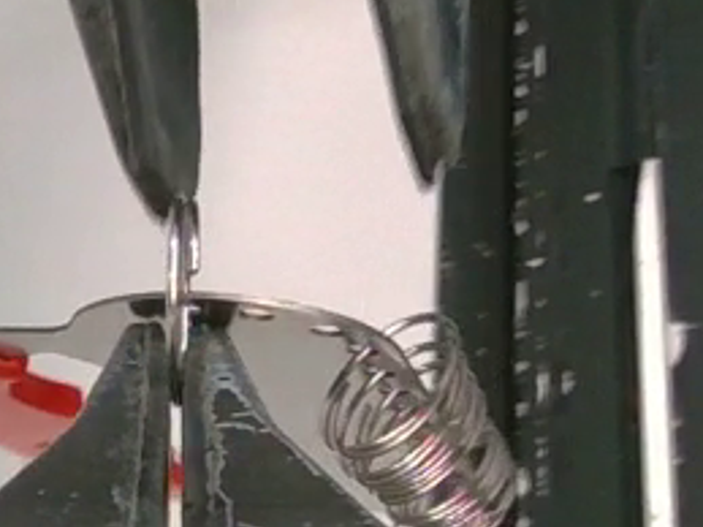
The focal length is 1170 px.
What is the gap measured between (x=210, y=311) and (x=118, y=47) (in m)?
0.038

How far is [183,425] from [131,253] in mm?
447

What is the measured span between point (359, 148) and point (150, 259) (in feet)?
0.366

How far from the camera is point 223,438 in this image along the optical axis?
0.342ft

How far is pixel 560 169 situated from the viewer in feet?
1.740

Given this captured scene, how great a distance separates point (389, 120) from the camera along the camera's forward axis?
0.556 meters

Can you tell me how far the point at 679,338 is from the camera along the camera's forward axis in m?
0.499

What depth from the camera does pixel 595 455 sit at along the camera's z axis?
0.489 m

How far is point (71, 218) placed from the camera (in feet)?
1.832

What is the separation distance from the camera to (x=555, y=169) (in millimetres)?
531

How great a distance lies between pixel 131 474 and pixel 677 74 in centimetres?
48.2

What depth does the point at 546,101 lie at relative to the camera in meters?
0.543

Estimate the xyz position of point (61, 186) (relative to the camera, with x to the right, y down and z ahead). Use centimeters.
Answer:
(-14.5, -3.8, 56.5)

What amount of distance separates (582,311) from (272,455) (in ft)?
1.376

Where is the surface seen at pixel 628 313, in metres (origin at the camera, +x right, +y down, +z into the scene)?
(0.112, 0.020, 0.506)

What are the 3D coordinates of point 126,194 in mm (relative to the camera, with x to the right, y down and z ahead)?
(-111, -34, 559)

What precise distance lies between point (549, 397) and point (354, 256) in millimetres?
105

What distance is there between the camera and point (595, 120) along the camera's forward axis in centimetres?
53.7
